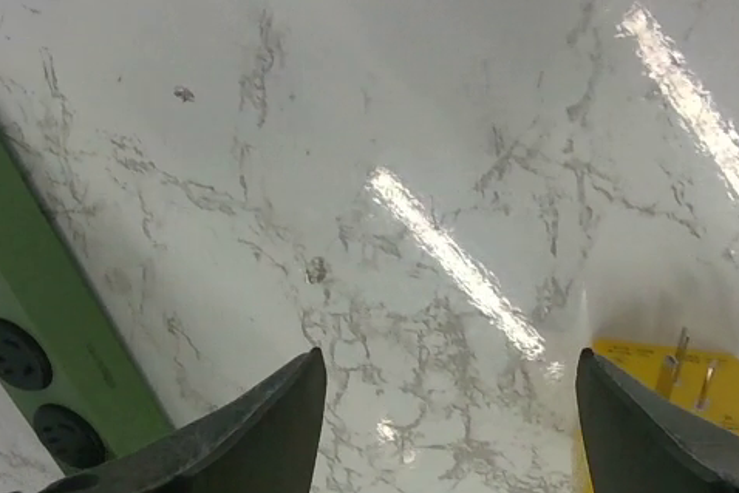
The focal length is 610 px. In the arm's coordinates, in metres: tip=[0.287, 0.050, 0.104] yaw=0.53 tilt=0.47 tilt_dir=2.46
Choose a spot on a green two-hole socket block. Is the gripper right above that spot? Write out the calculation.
Green two-hole socket block: pixel (37, 326)
Going straight down, the gripper lands at: (493, 235)
Error right in the image: about -0.183 m
Error up in the image: about -0.036 m
Image right, in the arm's axes = (cos(yaw), sin(yaw)) = (cos(0.53), sin(0.53)) = (0.863, 0.506)
Image up, in the arm's axes = (-sin(yaw), cos(yaw)) = (-0.506, 0.863)
Move = error right * image right + error up * image up = -0.183 * (0.863, 0.506) + (-0.036) * (-0.506, 0.863) = (-0.140, -0.124) m
Goal = tip + move = (0.287, 0.050) + (-0.140, -0.124) = (0.147, -0.074) m
Length of the move = sqrt((-0.140)^2 + (-0.124)^2) = 0.187 m
Lined up (within 0.02 m)? 0.187 >= 0.02, so no
